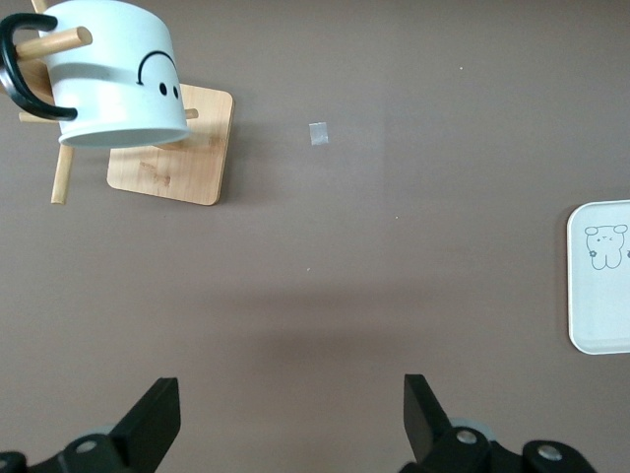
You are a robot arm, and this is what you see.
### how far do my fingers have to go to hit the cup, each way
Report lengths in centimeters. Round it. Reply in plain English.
To get to the cup: 13 centimeters to the left, 16 centimeters up and 12 centimeters forward.

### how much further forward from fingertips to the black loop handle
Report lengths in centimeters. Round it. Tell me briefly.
Still 10 centimeters.

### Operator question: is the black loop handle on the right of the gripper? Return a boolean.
False

